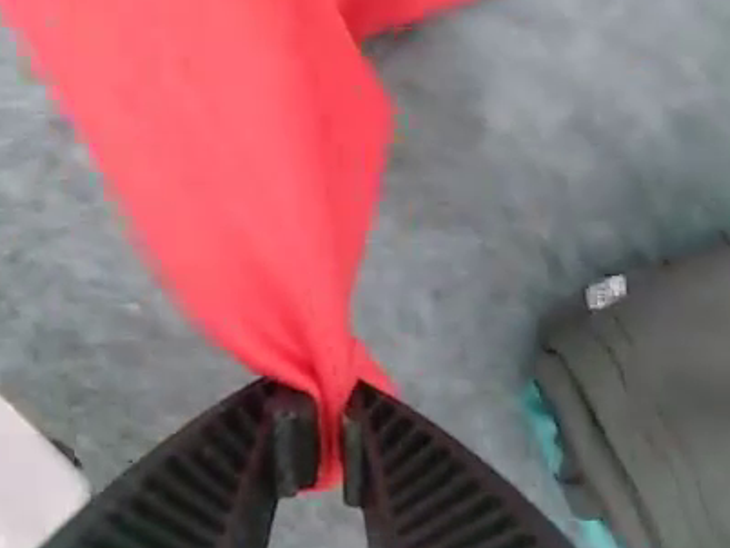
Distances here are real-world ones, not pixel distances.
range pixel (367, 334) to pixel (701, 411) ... 100mm
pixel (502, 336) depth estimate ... 257mm
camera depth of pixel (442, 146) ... 235mm
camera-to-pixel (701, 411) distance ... 237mm
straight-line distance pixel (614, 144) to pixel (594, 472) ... 98mm
